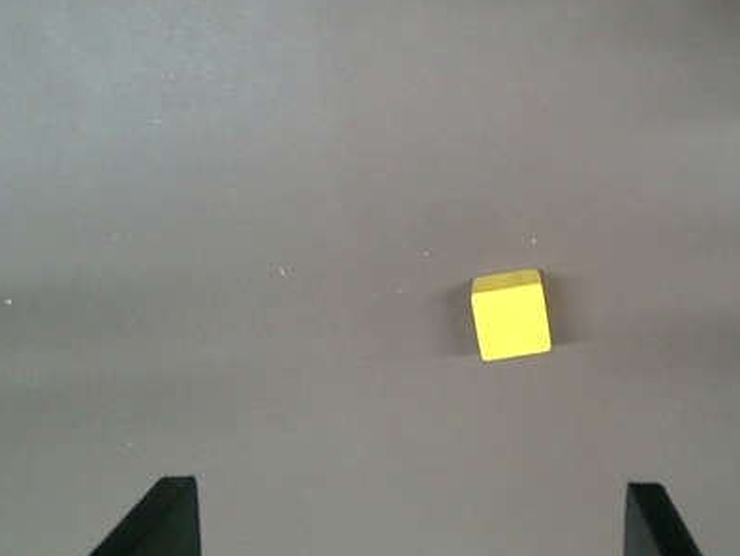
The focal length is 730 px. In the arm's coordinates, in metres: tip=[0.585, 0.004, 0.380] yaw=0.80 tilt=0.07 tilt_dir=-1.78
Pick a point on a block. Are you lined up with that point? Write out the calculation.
Block: pixel (511, 316)
Spot straight below the gripper: (475, 239)
Gap right in the picture ≈ 0.025 m
Gap up in the picture ≈ -0.046 m
Picture right, in the arm's axes = (cos(yaw), sin(yaw)) = (cos(0.80), sin(0.80)) = (0.697, 0.717)
Picture up, in the arm's axes = (-sin(yaw), cos(yaw)) = (-0.717, 0.697)
Move = gap right × picture right + gap up × picture up = 0.025 × (0.697, 0.717) + (-0.046) × (-0.717, 0.697) = (0.050, -0.014) m
New position = tip + move = (0.585, 0.004) + (0.050, -0.014) = (0.635, -0.010) m
Distance to move = √(0.050² + (-0.014)²) = 0.052 m
Lined up (within 0.02 m)? 0.052 ≥ 0.02, so no
